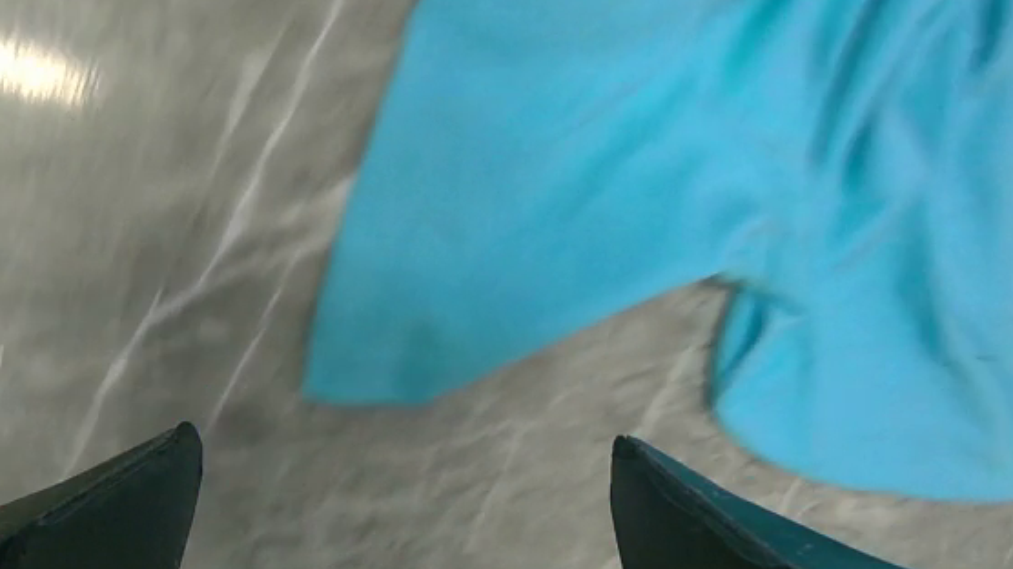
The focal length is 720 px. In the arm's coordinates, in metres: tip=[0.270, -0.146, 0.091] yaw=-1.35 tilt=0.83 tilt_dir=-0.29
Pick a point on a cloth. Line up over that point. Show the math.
Cloth: pixel (634, 112)
Spot straight below the gripper: (293, 379)
Offset right in the picture: about 0.122 m
Offset up in the picture: about 0.086 m
Picture right, in the arm's axes = (cos(yaw), sin(yaw)) = (cos(-1.35), sin(-1.35)) = (0.219, -0.976)
Picture up, in the arm's axes = (-sin(yaw), cos(yaw)) = (0.976, 0.219)
Move = offset right * picture right + offset up * picture up = 0.122 * (0.219, -0.976) + 0.086 * (0.976, 0.219) = (0.111, -0.100) m
Target = tip + move = (0.270, -0.146) + (0.111, -0.100) = (0.381, -0.246) m
Length of the move = sqrt(0.111^2 + (-0.100)^2) = 0.149 m
Lined up to begin with (within 0.02 m)? 0.149 >= 0.02, so no
